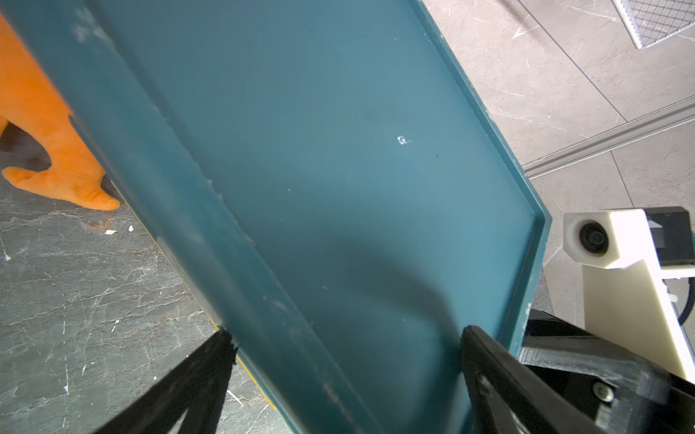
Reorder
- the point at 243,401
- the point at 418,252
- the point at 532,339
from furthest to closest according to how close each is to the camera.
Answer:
1. the point at 243,401
2. the point at 532,339
3. the point at 418,252

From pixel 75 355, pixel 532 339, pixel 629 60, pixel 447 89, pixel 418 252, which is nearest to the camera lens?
pixel 418 252

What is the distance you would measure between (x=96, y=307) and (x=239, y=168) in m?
0.239

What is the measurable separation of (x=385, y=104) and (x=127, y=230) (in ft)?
0.839

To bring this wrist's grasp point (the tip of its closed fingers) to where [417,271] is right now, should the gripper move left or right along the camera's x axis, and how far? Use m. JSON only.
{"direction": "right", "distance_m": 0.028}

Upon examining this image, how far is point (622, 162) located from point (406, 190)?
804 millimetres

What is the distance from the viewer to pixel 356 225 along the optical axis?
3.36 inches

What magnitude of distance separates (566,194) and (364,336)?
0.835 m

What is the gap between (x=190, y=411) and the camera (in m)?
0.078

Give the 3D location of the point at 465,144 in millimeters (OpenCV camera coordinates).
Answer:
(68, -34, 140)

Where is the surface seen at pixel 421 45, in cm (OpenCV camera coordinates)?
(4.4, -8.9, 14.3)

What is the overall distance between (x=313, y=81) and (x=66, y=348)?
0.268 m

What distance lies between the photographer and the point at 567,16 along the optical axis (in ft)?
1.169

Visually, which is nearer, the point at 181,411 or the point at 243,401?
the point at 181,411

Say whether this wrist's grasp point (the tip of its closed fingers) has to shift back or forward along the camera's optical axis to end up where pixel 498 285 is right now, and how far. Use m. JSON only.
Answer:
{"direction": "forward", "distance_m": 0.025}

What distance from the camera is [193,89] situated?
0.065m

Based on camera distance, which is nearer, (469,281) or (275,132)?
(275,132)

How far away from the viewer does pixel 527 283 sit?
5.00 inches

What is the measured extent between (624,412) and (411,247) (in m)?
0.126

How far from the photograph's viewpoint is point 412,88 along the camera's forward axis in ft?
0.415

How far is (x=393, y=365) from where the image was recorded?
7.8 centimetres

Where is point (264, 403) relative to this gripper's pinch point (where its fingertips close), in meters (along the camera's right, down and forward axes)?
(-0.081, 0.131, 0.145)

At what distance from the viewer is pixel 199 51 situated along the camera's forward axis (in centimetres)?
6.9

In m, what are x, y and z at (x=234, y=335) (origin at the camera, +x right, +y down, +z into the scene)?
(-0.027, 0.029, 0.059)

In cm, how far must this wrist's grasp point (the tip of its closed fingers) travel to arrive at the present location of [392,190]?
6.0

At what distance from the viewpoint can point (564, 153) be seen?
668mm
